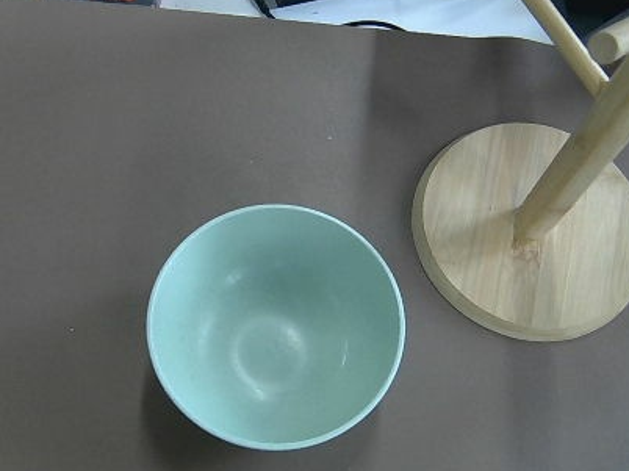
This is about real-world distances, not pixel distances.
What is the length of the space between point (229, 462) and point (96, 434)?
7.6cm

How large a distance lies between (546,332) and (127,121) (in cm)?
29.9

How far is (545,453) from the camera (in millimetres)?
408

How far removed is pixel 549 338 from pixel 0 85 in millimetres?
391

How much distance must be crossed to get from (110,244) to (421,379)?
206 mm

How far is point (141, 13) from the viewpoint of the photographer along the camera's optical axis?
1.710 ft

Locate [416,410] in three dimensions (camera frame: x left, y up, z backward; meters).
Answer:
(-0.059, -0.101, -0.413)

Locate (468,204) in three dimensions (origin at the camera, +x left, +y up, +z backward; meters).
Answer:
(-0.097, 0.020, -0.460)

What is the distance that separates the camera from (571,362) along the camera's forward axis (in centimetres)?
43.2

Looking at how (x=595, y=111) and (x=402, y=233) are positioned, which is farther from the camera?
(x=402, y=233)

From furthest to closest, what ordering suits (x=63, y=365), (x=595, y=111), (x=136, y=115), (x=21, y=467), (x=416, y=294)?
(x=136, y=115), (x=416, y=294), (x=63, y=365), (x=21, y=467), (x=595, y=111)

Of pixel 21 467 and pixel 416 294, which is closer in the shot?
pixel 21 467

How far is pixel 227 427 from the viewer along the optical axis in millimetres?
359

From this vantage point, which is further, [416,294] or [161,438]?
[416,294]

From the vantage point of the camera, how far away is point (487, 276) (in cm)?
44.0

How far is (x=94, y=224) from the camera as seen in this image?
0.449 metres

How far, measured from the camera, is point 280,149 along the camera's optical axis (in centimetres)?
48.1

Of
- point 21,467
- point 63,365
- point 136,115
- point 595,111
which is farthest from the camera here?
point 136,115

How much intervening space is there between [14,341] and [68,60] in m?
0.201

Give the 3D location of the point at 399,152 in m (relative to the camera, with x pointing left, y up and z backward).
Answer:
(-0.057, 0.055, -0.486)

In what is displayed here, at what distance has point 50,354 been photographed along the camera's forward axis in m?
0.413

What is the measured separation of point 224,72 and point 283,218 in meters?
0.153

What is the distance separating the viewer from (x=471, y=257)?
444 millimetres
